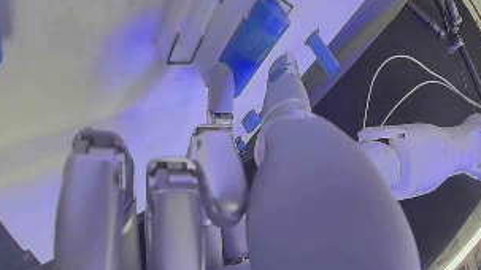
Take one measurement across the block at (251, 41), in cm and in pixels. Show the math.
Physical span ≈ 2.2 cm
Endpoints: (236, 31), (267, 53)
Span in the image = √((267 - 236)² + (53 - 31)²) = 38 px
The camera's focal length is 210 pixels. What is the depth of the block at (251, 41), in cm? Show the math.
Distance from the camera = focal length · physical span / span in the image = 210 · 2.2 / 38 = 12.2 cm
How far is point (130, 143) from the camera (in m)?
0.16
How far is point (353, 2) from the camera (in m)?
0.25
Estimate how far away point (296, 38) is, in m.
0.22
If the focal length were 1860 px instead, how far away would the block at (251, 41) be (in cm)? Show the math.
Distance from the camera = focal length · physical span / span in the image = 1860 · 2.2 / 38 = 107.7 cm
